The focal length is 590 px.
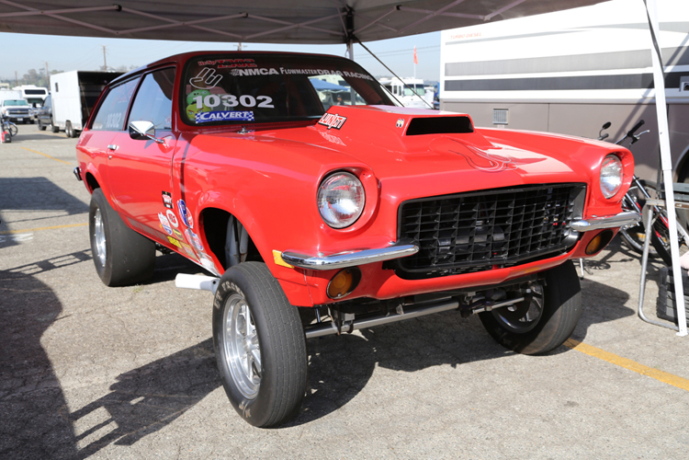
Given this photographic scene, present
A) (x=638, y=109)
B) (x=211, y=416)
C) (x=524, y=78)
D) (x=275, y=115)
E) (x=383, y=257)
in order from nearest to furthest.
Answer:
(x=383, y=257) → (x=211, y=416) → (x=275, y=115) → (x=638, y=109) → (x=524, y=78)

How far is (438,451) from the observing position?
2682 millimetres

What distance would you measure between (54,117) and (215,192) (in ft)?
94.6

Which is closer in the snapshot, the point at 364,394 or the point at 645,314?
the point at 364,394

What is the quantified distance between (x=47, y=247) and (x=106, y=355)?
11.1 ft

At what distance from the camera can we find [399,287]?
255 centimetres

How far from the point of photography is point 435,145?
2.95 metres

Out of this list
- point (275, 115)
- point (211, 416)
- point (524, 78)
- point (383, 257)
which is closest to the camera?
point (383, 257)

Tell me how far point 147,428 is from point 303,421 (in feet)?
2.51

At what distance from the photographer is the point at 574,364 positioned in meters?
3.55

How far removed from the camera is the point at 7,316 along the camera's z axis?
4383mm

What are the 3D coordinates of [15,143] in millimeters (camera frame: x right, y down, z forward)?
(-12968, -3382, 23047)

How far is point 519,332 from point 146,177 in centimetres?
261

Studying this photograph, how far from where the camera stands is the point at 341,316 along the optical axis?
2.77m

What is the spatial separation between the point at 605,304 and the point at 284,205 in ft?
10.6

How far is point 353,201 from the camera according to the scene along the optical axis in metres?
2.42

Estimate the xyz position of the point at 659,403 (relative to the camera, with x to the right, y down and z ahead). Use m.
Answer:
(1.66, 0.91, 3.08)

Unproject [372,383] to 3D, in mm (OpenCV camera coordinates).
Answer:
(161, 876, 3354)

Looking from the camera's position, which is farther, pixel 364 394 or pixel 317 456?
pixel 364 394

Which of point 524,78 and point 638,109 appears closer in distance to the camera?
point 638,109

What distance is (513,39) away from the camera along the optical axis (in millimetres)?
7477

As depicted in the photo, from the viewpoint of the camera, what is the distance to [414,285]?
2.57m

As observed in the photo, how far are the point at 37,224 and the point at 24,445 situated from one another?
19.1 feet
